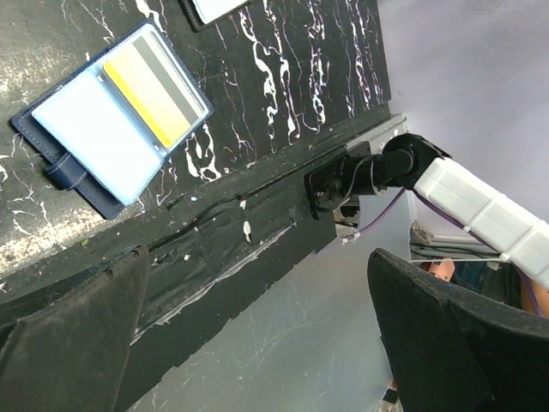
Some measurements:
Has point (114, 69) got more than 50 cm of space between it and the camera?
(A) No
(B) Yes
A
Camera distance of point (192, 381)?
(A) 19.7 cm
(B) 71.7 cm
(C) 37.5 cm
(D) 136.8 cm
C
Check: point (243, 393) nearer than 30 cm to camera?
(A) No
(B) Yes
A
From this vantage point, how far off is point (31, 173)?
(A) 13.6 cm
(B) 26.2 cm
B
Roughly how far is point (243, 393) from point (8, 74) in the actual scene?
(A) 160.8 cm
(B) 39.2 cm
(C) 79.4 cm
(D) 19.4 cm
B
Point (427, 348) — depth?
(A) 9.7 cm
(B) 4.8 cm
A
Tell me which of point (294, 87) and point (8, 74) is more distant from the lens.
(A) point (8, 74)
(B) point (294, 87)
B
